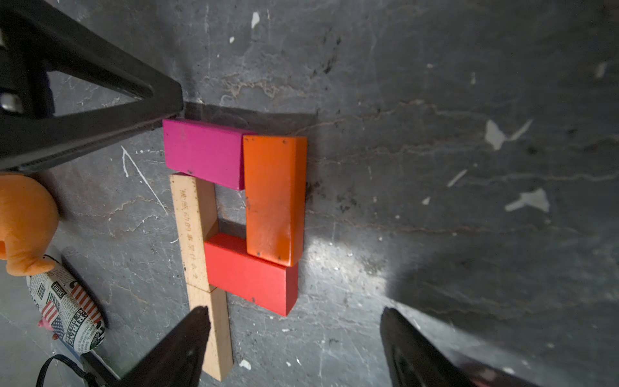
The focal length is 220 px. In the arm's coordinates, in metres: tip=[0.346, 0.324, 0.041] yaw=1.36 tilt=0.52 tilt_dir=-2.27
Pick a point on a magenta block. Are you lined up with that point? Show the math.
Magenta block: pixel (204, 154)
Going straight down, the gripper lands at: (323, 280)
Offset right in the picture ≈ -0.065 m
Offset up in the picture ≈ 0.064 m
Picture right, in the arm's axes = (cos(yaw), sin(yaw)) = (cos(1.36), sin(1.36)) = (0.209, 0.978)
Picture up, in the arm's axes = (-sin(yaw), cos(yaw)) = (-0.978, 0.209)
Move = offset right · picture right + offset up · picture up = -0.065 · (0.209, 0.978) + 0.064 · (-0.978, 0.209) = (-0.076, -0.050) m
New position = tip + move = (0.346, 0.324) + (-0.076, -0.050) = (0.270, 0.274) m
Length of the move = √((-0.076)² + (-0.050)²) = 0.091 m
Lined up (within 0.02 m)? 0.091 ≥ 0.02, so no
